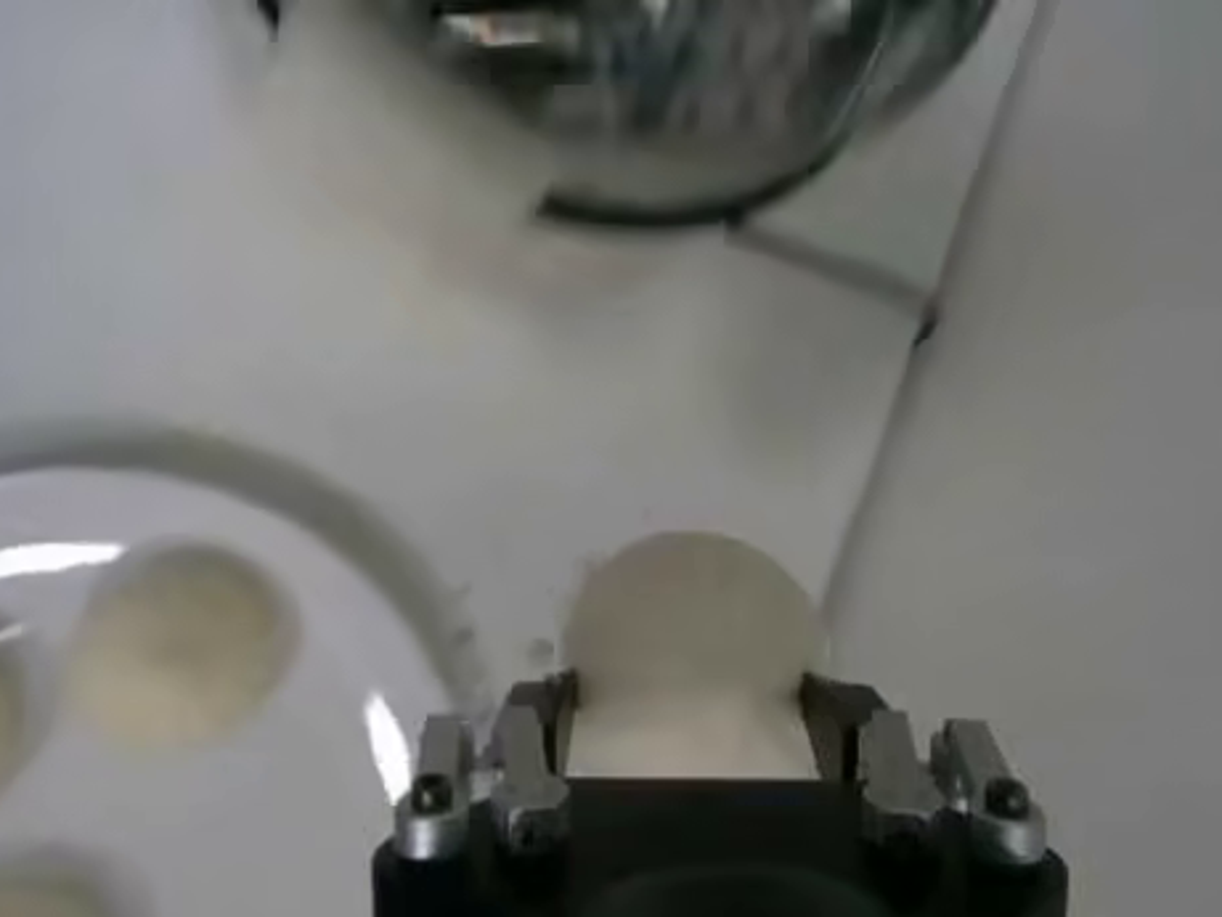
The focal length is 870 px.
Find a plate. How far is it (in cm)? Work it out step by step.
Location: (229, 830)
Edges: (120, 473), (120, 907)
Apparent span = 907 − 473 = 434 px
Real span ≈ 20.3 cm
Distance from the camera = focal length × real span / apparent span = 870 × 20.3 / 434 = 40.7 cm
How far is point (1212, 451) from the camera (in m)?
0.436
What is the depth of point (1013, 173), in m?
0.606
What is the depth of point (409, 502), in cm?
47.0
